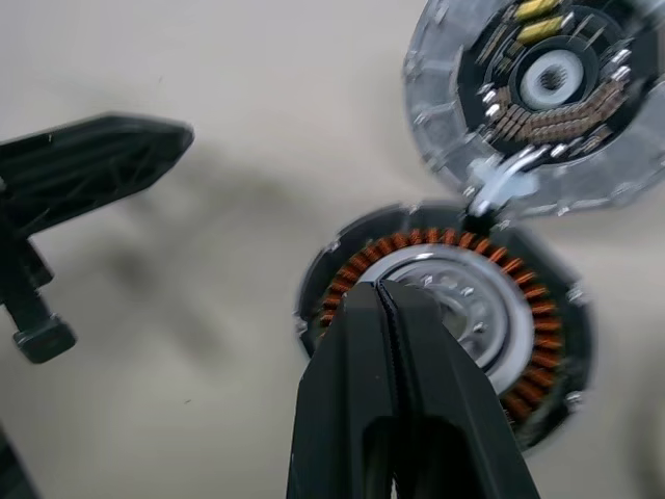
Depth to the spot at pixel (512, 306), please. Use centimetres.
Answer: The depth is 13.2 centimetres.
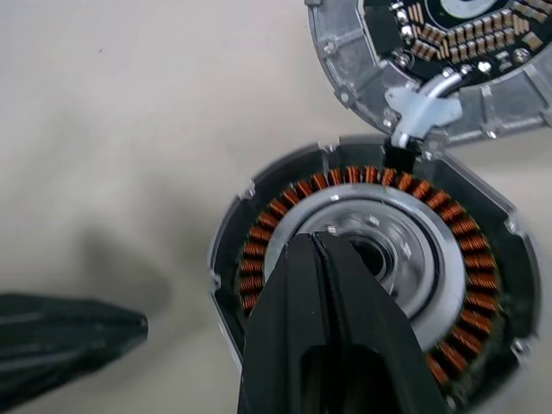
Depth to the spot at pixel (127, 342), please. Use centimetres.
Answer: The depth is 10.3 centimetres.
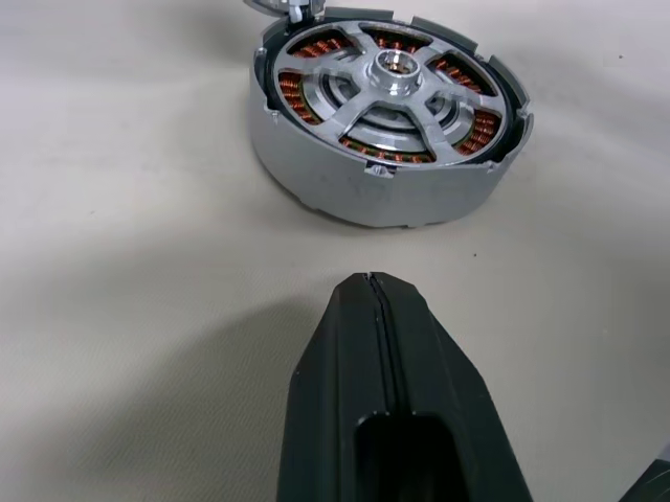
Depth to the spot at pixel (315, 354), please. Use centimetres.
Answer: The depth is 7.5 centimetres.
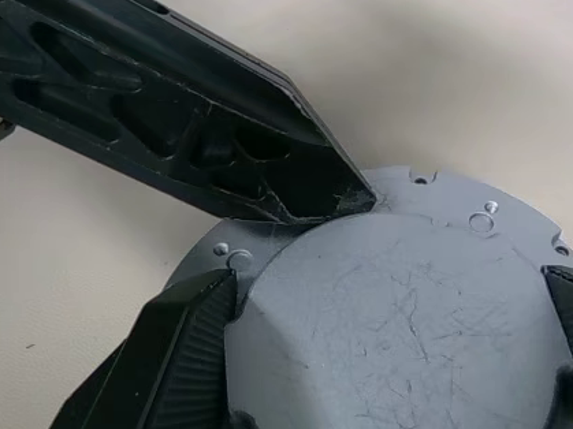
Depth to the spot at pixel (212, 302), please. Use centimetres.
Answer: The depth is 8.7 centimetres.
